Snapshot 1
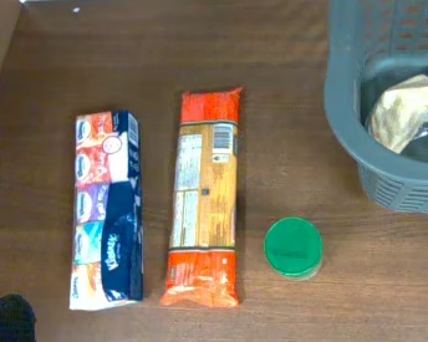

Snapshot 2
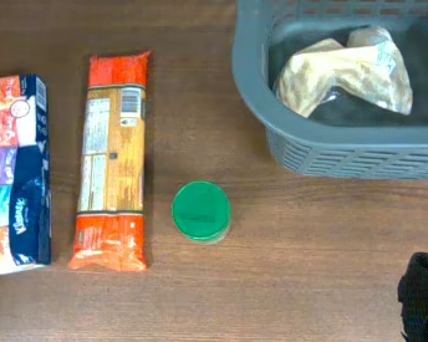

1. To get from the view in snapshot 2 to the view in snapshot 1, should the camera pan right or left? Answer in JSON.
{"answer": "left"}
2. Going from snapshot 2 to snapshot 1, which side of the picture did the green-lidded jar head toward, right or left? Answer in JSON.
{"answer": "right"}
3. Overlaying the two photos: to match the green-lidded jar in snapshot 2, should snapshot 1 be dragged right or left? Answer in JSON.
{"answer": "left"}
